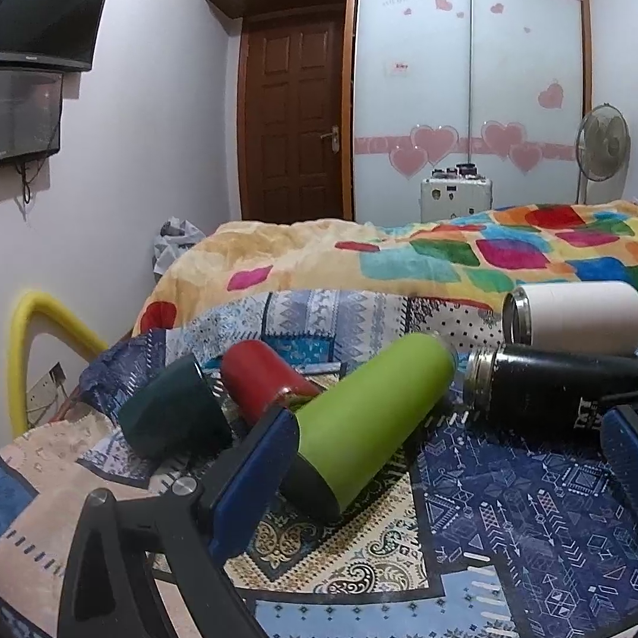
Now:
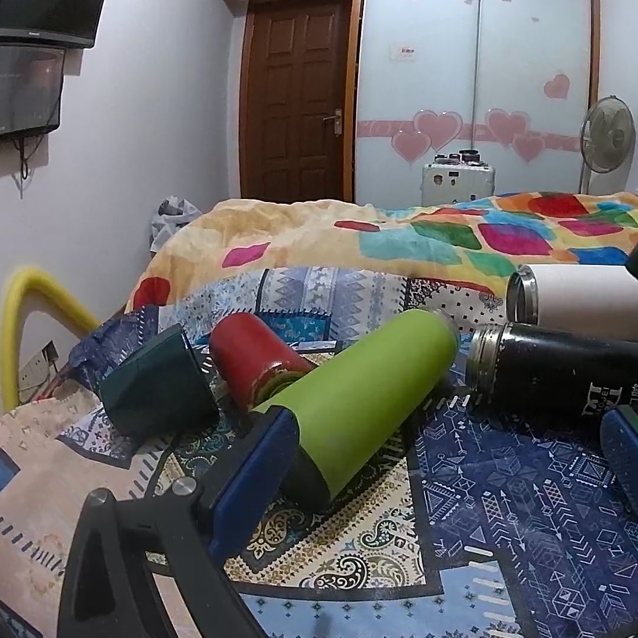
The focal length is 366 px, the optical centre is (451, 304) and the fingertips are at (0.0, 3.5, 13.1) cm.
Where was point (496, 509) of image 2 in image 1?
[493, 518]
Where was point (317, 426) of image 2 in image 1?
[325, 446]
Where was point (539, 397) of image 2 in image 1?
[533, 413]
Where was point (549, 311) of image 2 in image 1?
[542, 330]
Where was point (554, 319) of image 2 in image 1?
[547, 337]
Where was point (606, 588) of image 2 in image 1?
[595, 589]
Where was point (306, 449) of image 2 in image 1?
[317, 467]
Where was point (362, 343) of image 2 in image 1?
[365, 367]
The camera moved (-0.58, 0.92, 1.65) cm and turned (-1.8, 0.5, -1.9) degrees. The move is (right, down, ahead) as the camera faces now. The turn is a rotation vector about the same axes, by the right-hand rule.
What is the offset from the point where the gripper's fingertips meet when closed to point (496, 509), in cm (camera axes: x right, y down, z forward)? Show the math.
In image 1: (493, 518)
Lens distortion: large, but it mostly cancels out here
With the camera's turn undone = (493, 518) rotated by (1.8, -0.5, 1.9) degrees = (482, 504)
Parallax in x = 482 - 496 = -14 px
Pixels from centre = 482 - 451 = 31 px
Depth = (focal length * move right - pixels from centre * move ahead) / parallax = (366 * (-0.58) - 31 * 1.65) / (-14) = (-212.28 - 51.15) / (-14) = -263.43 / (-14) = 18.8 cm
Right of the camera ≈ 2.7 cm
Down from the camera ≈ 12.0 cm
From the fingertips = (right, down, depth) - fingertips = (2.7, 12.0, 18.8) - (0.0, 3.5, 13.1) = (2.7, 8.5, 5.7) cm
Between the fingers? no
